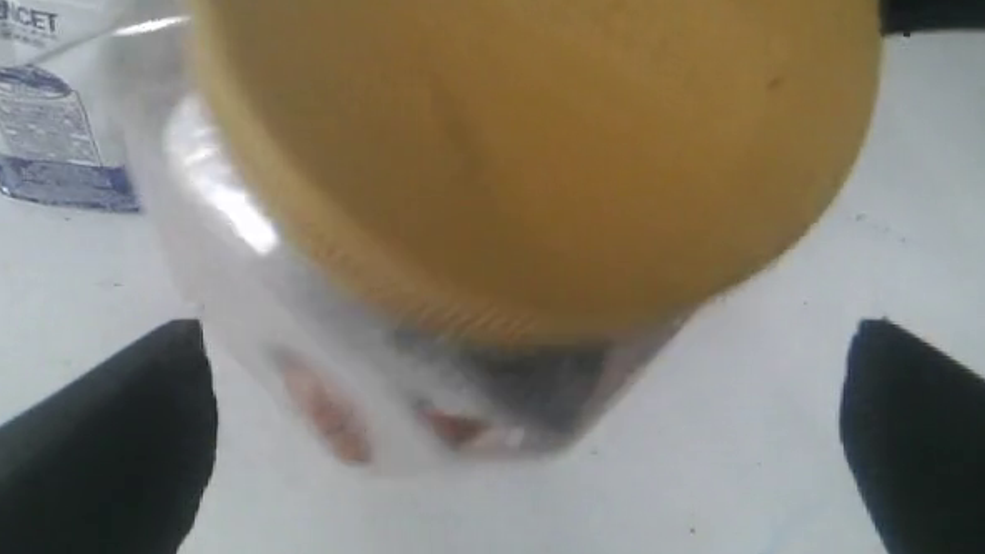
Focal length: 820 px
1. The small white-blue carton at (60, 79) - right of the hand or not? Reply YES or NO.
NO
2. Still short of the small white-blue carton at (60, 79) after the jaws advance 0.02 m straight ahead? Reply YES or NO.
YES
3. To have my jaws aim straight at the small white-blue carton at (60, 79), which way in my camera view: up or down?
up
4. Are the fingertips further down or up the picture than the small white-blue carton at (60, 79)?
down
